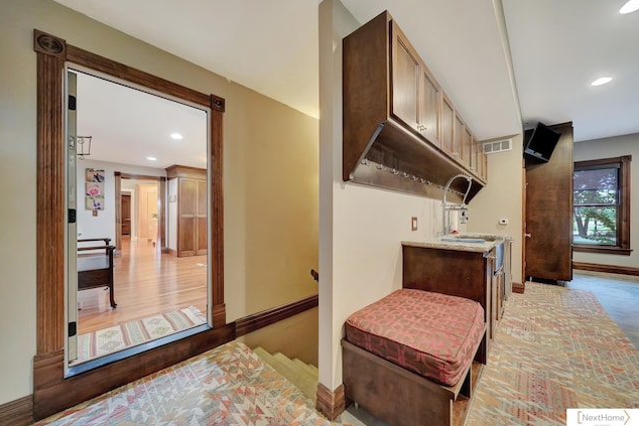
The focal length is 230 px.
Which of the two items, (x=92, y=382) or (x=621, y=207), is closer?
(x=92, y=382)

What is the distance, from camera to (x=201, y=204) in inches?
249

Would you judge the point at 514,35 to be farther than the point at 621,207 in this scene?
No

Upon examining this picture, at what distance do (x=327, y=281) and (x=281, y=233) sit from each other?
141 cm

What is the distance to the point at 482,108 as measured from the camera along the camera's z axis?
272cm

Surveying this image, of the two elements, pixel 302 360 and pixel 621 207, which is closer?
pixel 302 360

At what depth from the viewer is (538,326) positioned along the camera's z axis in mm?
2410

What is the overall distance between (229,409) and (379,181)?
1.71 metres

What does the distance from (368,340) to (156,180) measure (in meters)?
7.15

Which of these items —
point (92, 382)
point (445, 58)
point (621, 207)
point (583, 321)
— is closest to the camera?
point (92, 382)

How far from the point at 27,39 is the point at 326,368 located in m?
2.53

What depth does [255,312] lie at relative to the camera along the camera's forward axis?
7.82ft

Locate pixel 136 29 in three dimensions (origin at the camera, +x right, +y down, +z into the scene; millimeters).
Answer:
(-1275, -1277, 1628)

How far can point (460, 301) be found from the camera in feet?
5.34

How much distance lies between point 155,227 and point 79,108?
6.50 meters

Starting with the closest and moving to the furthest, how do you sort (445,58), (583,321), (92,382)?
(92,382), (445,58), (583,321)

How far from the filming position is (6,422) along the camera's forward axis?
122 cm

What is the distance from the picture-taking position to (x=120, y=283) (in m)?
3.72

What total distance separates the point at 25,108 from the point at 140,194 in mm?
8736

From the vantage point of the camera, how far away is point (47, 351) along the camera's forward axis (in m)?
1.34

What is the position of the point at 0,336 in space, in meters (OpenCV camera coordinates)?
(-1.68, 0.65, 1.23)

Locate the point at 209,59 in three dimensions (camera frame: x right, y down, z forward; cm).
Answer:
(-92, -128, 195)

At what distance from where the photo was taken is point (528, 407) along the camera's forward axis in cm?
140
